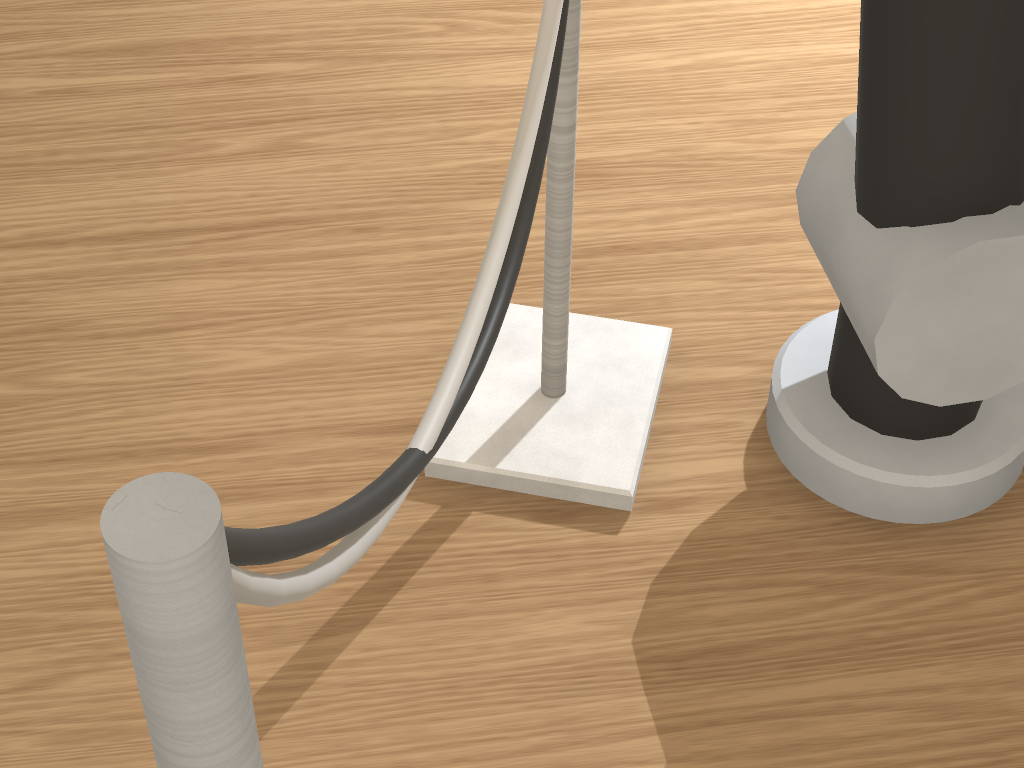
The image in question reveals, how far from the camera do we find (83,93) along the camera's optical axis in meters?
1.138

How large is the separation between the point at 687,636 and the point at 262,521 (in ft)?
0.723

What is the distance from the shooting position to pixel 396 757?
2.530 feet

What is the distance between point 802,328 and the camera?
92.7 cm

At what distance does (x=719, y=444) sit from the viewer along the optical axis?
912 mm

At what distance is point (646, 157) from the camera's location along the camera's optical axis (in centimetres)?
109.2

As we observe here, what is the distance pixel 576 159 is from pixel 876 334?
35.3 centimetres

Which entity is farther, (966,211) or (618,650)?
(618,650)

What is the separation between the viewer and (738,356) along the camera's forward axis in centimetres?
96.1

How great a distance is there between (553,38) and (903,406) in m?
0.270

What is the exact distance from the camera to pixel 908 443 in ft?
2.836

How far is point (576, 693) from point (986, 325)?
0.252 m

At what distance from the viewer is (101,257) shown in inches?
40.08

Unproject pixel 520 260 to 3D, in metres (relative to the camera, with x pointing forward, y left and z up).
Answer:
(0.719, -0.004, 0.051)

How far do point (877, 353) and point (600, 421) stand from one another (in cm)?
16.8

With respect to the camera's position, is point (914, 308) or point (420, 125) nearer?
point (914, 308)

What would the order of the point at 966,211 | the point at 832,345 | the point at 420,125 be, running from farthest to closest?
the point at 420,125, the point at 832,345, the point at 966,211

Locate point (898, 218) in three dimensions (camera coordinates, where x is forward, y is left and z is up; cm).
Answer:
(77.9, -17.4, 7.4)

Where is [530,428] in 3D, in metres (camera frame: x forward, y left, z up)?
(0.898, -0.010, -0.023)

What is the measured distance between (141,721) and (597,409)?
0.929ft

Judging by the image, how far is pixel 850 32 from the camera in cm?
119.7

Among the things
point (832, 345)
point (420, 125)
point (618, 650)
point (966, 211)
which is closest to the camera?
point (966, 211)

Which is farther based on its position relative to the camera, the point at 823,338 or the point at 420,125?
the point at 420,125
